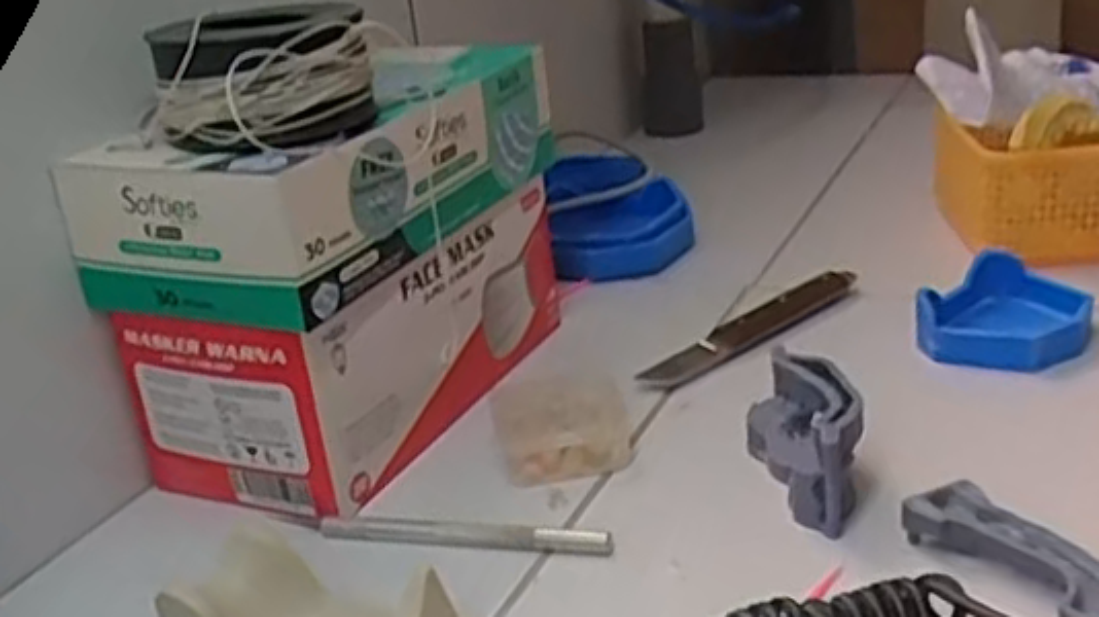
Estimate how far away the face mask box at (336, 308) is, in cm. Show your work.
Edges: (75, 270), (553, 270)
Actual size across the view: about 21.6 cm
Size in pixels = 553 - 75 = 478 px
Focal length: about 1150 px
Depth = focal length * actual size / size in pixels = 1150 * 21.6 / 478 = 52.0 cm
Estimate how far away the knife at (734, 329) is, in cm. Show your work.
Edges: (642, 387), (853, 272)
Actual size across the view: about 11.8 cm
Size in pixels = sqrt((853 - 642)^2 + (387 - 272)^2) = 240 px
Depth = focal length * actual size / size in pixels = 1150 * 11.8 / 240 = 56.5 cm
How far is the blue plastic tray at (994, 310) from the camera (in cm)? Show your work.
Edges: (915, 310), (1093, 310)
Actual size across the view: about 8.3 cm
Size in pixels = 1093 - 915 = 178 px
Depth = focal length * actual size / size in pixels = 1150 * 8.3 / 178 = 53.6 cm
